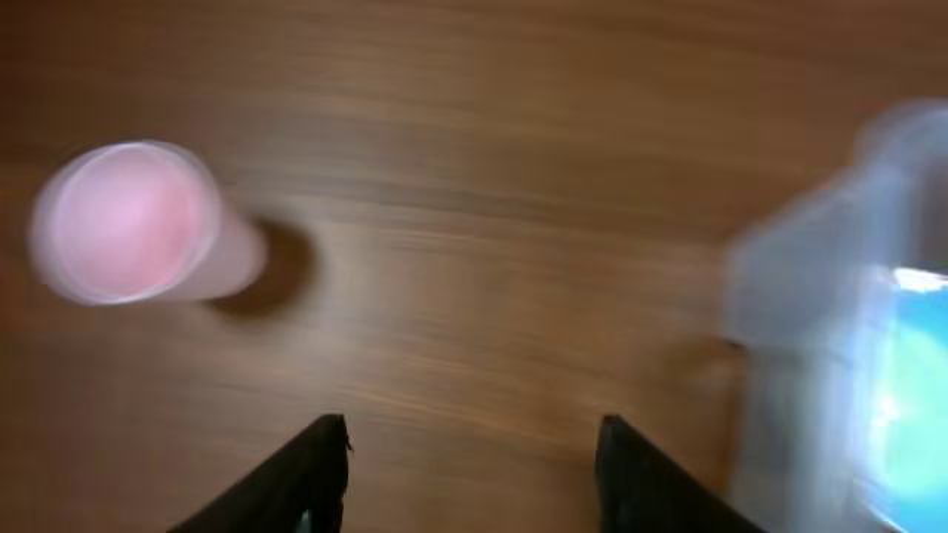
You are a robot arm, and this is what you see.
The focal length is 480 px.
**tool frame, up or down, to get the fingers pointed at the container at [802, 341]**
down

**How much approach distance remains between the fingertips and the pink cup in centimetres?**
around 17.4 centimeters

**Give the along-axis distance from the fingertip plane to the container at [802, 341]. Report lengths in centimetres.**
around 16.9 centimeters

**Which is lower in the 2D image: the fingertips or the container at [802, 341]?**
the fingertips

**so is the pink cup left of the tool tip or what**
yep

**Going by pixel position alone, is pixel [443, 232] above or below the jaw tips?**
above

